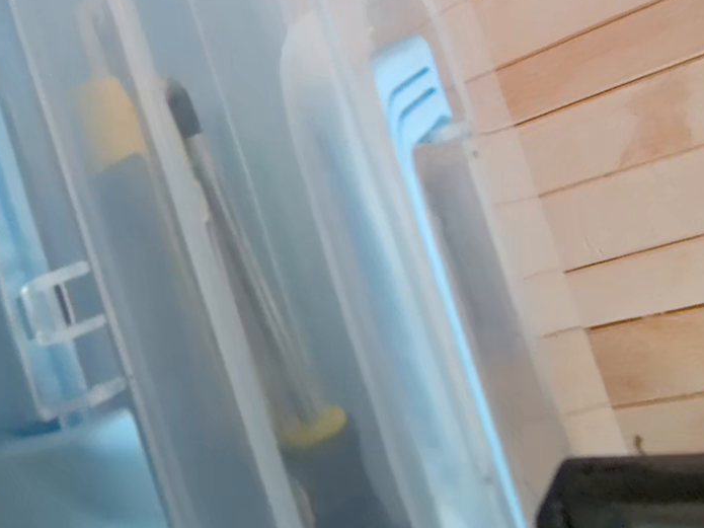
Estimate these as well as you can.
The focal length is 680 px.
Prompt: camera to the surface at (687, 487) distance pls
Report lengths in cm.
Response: 15.2 centimetres.

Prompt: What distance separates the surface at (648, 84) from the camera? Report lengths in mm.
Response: 670 millimetres.

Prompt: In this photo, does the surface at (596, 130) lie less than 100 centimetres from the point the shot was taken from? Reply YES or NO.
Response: YES.

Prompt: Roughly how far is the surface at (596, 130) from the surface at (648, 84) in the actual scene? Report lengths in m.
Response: 0.053 metres.

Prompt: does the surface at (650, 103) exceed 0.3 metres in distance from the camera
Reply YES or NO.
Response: YES.

